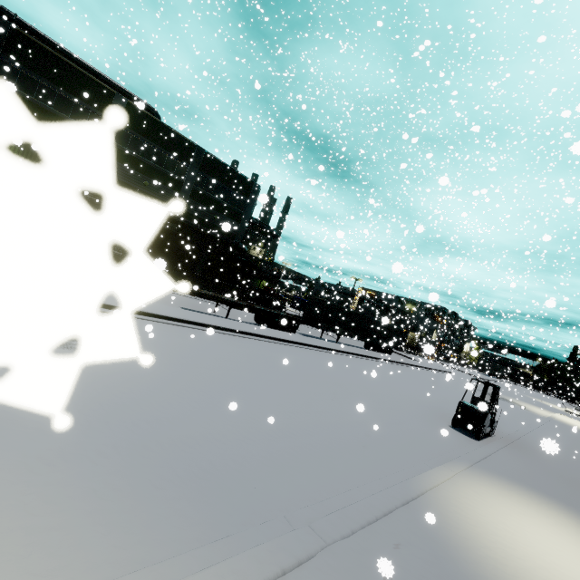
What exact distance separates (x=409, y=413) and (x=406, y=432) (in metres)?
2.77

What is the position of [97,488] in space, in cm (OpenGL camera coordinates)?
(-232, -239, -349)

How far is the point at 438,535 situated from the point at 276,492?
250cm

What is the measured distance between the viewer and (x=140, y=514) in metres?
3.34

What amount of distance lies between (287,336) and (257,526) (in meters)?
16.7

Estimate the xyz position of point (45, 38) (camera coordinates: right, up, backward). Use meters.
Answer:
(-19.42, 20.00, -23.06)

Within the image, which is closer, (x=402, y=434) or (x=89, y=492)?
(x=89, y=492)

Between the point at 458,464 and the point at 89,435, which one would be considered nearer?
the point at 89,435

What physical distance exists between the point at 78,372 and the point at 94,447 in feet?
8.46

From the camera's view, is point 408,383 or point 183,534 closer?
point 183,534

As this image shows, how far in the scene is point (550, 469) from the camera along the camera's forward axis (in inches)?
388

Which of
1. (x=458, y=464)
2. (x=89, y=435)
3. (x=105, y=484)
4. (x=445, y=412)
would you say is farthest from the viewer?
(x=445, y=412)

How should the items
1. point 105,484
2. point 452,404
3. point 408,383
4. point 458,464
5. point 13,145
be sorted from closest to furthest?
1. point 105,484
2. point 458,464
3. point 452,404
4. point 408,383
5. point 13,145

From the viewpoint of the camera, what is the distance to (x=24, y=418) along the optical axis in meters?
4.24

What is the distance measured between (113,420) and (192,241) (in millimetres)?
24993

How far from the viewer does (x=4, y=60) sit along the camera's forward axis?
846 inches

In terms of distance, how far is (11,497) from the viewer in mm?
3047

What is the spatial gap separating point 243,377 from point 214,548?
6237 mm

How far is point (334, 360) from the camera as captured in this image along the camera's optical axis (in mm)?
18875

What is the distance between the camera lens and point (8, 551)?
2.56 metres

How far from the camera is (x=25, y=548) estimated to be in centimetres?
263

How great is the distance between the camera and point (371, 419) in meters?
9.58

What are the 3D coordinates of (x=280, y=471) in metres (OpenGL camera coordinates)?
(-0.17, -3.17, -5.06)
